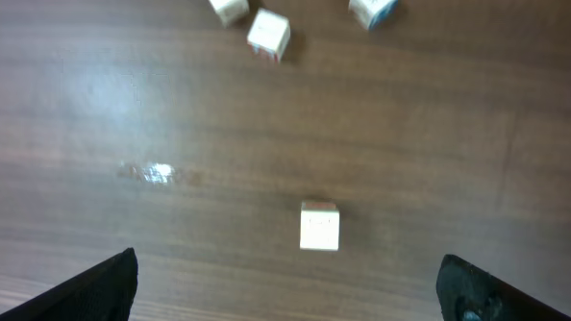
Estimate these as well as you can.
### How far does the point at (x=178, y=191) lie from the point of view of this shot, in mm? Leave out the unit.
315

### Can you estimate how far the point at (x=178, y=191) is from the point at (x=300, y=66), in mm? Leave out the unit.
175

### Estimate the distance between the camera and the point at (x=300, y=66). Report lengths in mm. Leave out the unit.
307

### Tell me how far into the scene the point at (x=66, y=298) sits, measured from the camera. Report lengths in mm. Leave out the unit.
67

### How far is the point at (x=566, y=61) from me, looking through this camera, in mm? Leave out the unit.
290

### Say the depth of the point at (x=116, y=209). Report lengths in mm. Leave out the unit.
320

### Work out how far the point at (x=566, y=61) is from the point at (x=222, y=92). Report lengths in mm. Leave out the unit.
332

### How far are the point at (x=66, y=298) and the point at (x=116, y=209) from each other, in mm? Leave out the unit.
283

